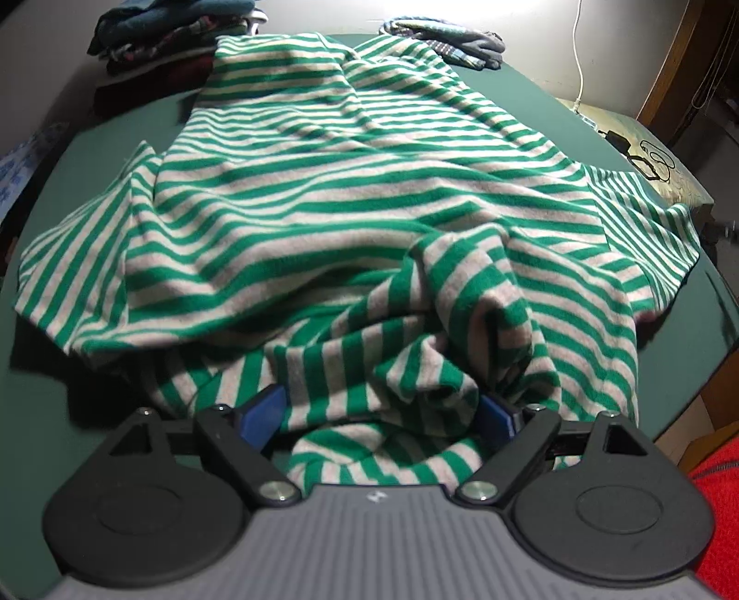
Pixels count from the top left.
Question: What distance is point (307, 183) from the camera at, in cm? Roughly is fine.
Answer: 22 centimeters.

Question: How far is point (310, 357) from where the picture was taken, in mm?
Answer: 151 millimeters.

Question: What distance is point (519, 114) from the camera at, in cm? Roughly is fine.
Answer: 38 centimeters.

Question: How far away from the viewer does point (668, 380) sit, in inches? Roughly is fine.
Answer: 8 inches.

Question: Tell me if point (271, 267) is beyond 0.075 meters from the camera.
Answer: Yes.

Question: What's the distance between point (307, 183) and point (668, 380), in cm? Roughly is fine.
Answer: 31 centimeters.

